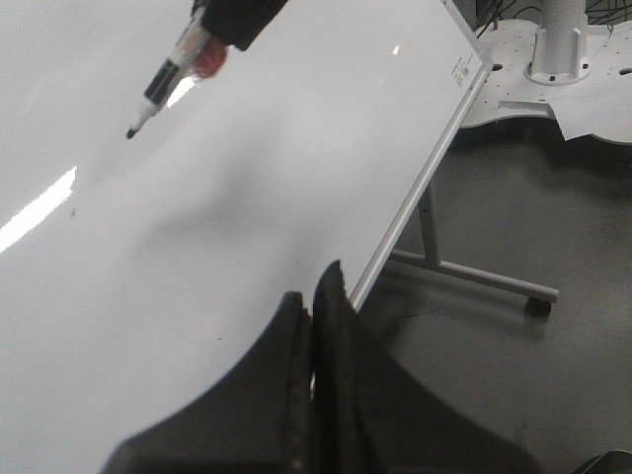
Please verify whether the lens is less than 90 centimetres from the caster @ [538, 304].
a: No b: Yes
a
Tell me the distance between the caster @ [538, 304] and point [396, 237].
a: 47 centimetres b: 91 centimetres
b
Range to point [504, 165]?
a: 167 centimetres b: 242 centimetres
a
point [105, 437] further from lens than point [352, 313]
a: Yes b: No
a
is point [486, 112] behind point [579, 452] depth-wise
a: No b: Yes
b
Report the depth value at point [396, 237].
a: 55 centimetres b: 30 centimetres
a
